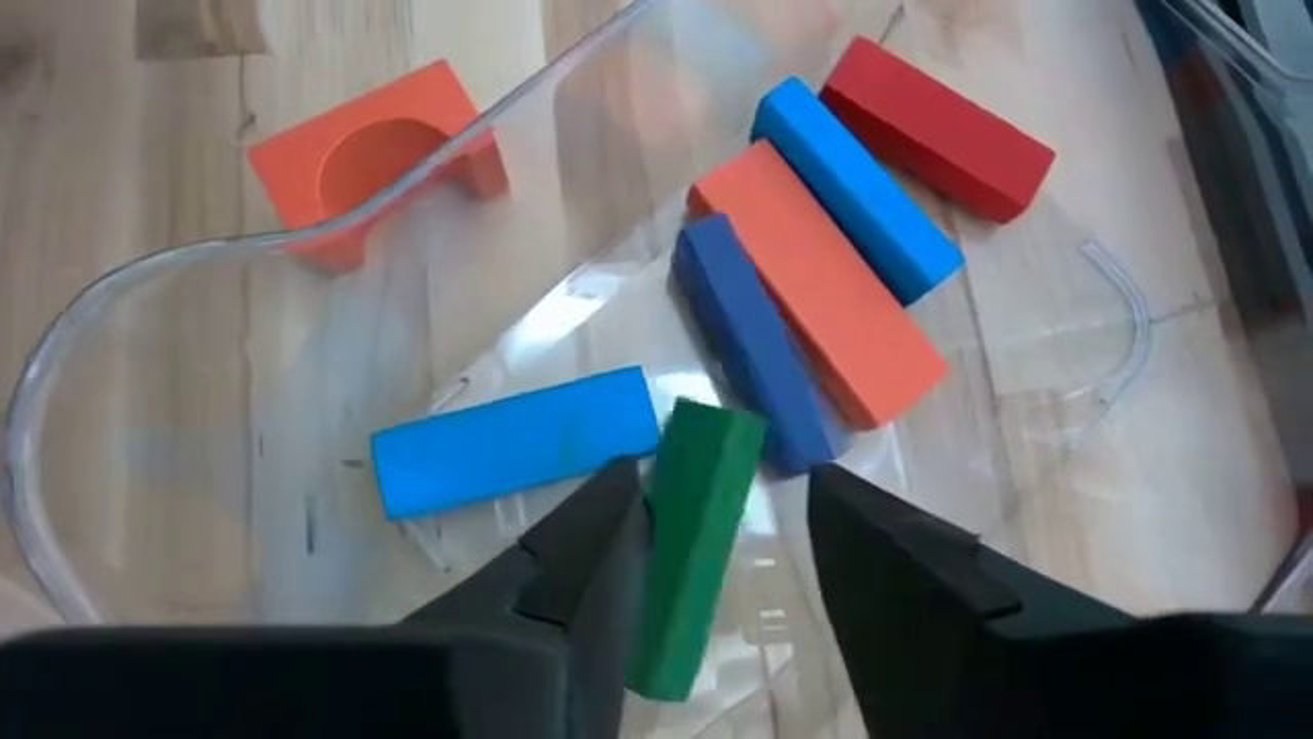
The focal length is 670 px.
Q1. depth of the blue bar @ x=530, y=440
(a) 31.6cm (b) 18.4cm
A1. b

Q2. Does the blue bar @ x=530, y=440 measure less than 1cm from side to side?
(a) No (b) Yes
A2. a

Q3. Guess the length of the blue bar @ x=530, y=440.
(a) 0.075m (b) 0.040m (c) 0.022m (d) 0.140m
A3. a

